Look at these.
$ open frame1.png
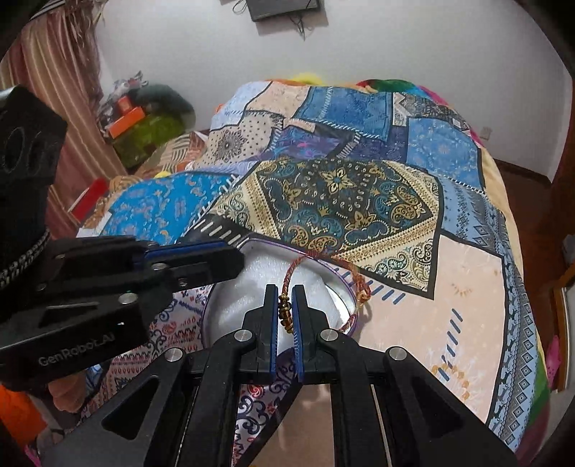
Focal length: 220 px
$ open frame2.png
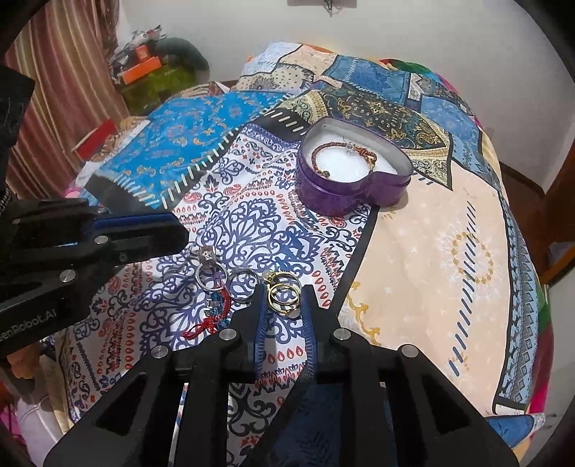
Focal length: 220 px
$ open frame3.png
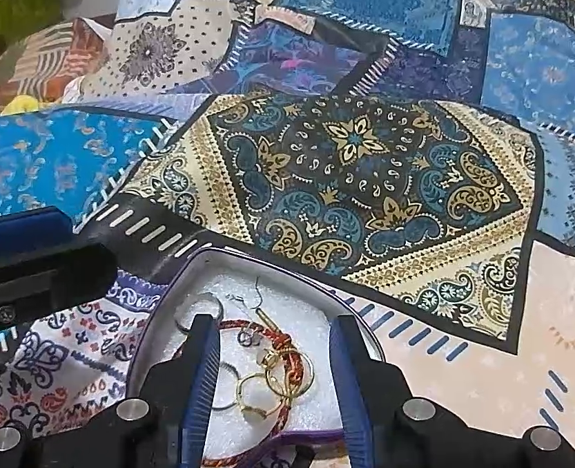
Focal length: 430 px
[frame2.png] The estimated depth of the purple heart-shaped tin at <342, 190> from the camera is 0.145 m.
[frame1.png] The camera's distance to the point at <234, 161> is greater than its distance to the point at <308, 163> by 0.263 m.
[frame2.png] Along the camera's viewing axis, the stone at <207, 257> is 0.145 m out.
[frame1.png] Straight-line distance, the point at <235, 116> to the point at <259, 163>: 0.356 m.
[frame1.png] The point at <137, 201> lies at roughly 0.305 m from the camera.
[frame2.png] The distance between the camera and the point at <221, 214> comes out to 0.172 m.
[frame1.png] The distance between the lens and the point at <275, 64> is 1.049 m.
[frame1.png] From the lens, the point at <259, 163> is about 0.282 m away.
